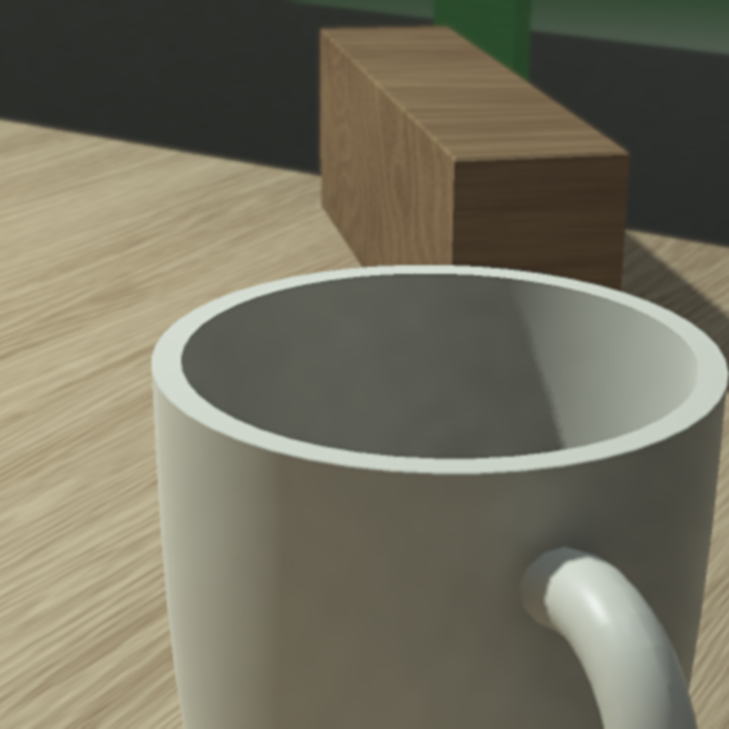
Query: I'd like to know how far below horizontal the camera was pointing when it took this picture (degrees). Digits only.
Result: 21
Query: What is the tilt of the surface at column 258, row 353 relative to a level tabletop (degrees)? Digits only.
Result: 90
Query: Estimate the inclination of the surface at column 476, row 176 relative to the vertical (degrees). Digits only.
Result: 0
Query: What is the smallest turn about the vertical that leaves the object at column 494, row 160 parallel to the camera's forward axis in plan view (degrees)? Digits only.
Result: 12
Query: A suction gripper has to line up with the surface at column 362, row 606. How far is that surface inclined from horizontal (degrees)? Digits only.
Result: 89
